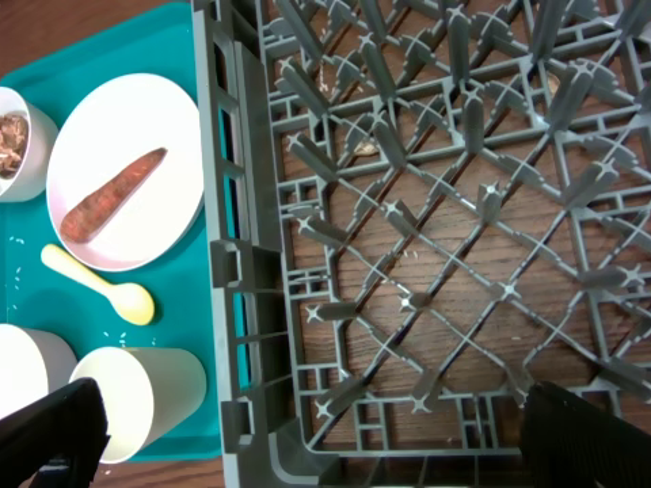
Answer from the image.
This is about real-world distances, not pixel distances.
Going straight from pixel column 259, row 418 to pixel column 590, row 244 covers 9.4 inches.
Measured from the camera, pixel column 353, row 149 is 13.4 inches away.
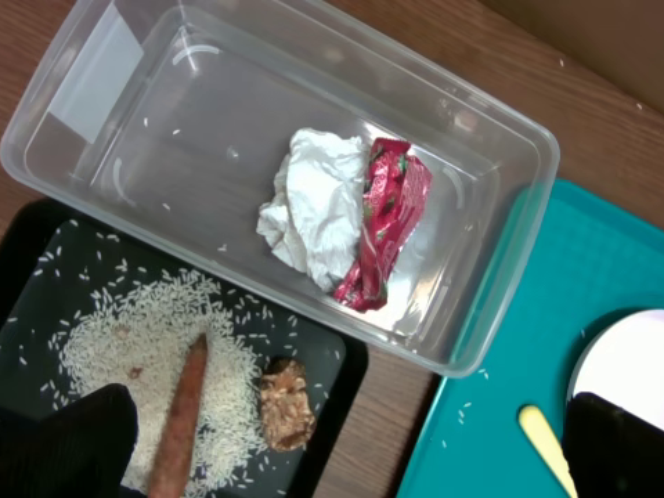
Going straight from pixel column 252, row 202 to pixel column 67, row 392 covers 7.9 inches.
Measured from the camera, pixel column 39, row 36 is 14.3 inches away.
